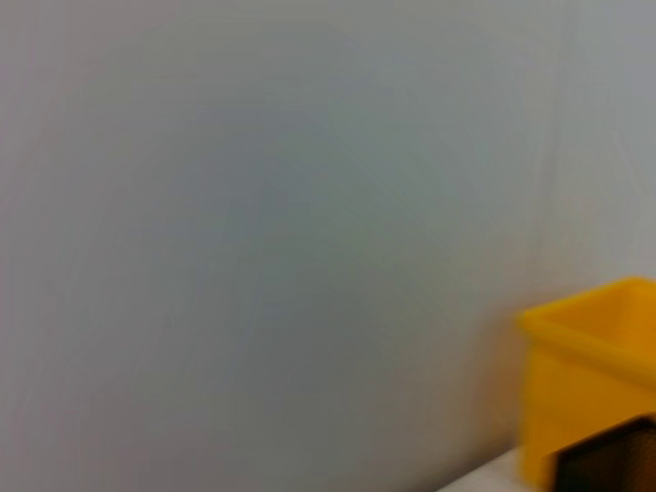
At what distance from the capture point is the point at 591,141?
0.446 m

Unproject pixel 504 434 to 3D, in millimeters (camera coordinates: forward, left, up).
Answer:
(472, -138, -139)

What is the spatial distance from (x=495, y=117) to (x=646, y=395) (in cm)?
17.9

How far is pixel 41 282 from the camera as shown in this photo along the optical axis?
24.6 cm

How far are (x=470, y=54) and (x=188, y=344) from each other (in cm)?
22.1

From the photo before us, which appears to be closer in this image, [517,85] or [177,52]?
[177,52]

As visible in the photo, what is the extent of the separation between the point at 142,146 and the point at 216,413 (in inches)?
5.39

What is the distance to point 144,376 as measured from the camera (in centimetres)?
28.2

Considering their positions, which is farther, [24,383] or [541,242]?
[541,242]

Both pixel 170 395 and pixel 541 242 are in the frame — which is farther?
pixel 541 242

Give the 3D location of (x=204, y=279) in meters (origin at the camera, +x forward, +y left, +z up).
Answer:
(0.288, 0.054, -0.014)

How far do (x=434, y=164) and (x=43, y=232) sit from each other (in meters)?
0.211

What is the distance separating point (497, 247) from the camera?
41.3cm

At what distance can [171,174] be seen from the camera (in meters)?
0.266

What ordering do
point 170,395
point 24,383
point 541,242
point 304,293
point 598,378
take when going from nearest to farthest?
point 24,383 → point 170,395 → point 304,293 → point 598,378 → point 541,242

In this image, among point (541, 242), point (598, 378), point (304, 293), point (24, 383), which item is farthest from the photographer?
point (541, 242)

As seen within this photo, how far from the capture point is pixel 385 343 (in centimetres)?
37.1

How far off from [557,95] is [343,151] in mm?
176

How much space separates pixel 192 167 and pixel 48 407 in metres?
0.116

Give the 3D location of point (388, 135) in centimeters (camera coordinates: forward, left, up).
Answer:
(33.2, -3.6, 6.0)

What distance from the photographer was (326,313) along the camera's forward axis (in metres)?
0.337

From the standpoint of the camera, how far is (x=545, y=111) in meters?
0.406

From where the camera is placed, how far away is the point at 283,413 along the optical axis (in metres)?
0.336
